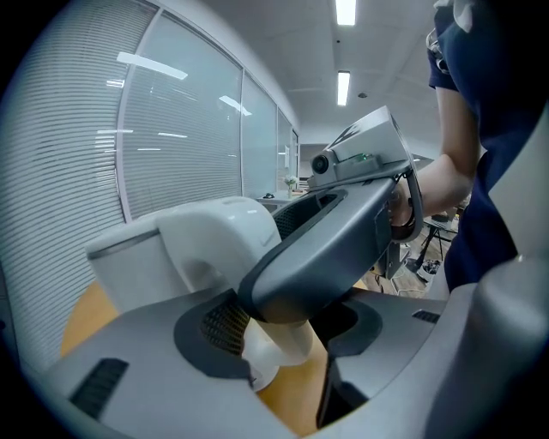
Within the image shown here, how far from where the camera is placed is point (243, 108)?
1.065 meters

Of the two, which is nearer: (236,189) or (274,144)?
(236,189)

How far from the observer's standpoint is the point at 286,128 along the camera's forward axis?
2.338m

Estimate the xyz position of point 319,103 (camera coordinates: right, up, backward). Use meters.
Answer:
(1.193, 3.150, -2.704)

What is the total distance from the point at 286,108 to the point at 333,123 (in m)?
1.667

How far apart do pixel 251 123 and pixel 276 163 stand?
35.05 inches

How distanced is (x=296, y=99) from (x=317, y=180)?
13.238 ft

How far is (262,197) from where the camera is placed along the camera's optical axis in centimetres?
158.9

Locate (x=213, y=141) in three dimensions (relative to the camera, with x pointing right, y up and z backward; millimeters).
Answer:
(-480, 607, -856)

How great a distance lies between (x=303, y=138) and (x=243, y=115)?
3008 mm

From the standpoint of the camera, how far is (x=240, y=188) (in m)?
1.284

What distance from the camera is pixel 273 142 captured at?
185.1cm

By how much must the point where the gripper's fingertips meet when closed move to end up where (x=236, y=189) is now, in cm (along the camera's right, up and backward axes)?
(-39.1, 35.2, -111.2)

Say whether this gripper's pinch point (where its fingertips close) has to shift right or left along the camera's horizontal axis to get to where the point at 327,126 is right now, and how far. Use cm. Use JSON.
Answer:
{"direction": "right", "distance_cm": 147.0}

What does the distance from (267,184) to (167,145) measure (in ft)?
4.542

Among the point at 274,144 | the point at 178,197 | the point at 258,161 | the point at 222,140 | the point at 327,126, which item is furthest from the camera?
the point at 327,126

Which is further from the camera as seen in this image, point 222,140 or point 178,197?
point 222,140

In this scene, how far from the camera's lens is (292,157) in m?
3.079

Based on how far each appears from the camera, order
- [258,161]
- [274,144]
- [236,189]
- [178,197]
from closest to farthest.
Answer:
1. [178,197]
2. [236,189]
3. [258,161]
4. [274,144]

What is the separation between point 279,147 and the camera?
211.5cm

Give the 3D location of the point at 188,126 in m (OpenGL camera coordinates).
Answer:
(-0.562, 0.602, -0.636)

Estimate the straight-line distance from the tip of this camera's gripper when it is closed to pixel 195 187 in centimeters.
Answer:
93.0

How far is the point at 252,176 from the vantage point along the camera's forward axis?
1.457m

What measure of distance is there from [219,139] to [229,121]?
0.764ft

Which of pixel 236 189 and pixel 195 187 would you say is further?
pixel 236 189

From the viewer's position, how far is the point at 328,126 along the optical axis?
3.067 meters
